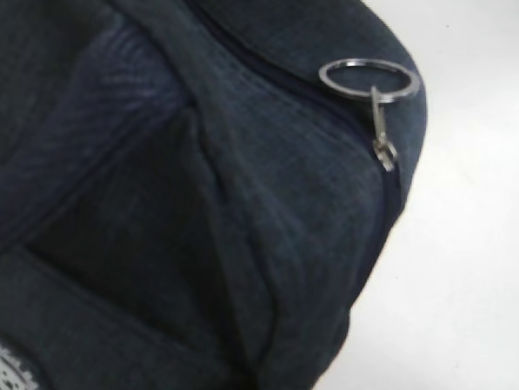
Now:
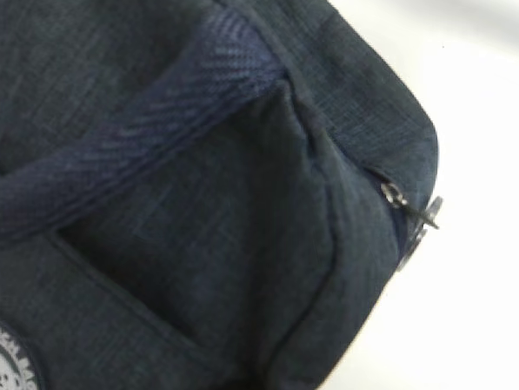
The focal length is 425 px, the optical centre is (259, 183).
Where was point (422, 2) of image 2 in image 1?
out of view
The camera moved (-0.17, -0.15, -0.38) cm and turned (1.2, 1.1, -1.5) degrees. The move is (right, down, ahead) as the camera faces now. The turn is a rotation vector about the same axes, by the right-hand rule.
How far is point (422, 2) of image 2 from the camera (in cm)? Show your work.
Match in image 1: out of view, so can't triangulate
Depth ≈ 33.0 cm
